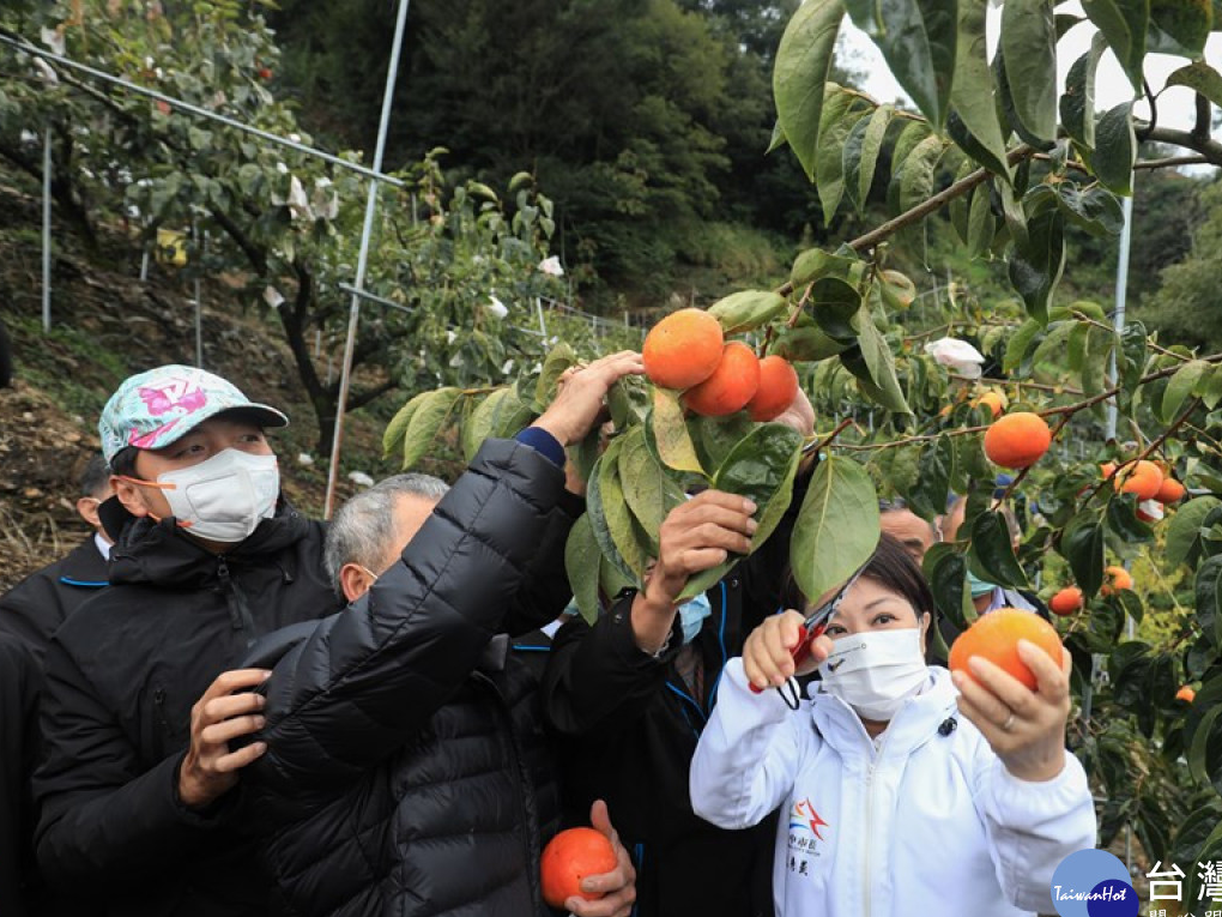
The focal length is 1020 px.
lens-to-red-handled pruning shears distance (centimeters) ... 106
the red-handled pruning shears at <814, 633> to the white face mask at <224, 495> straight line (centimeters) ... 73
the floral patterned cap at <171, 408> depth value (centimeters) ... 125
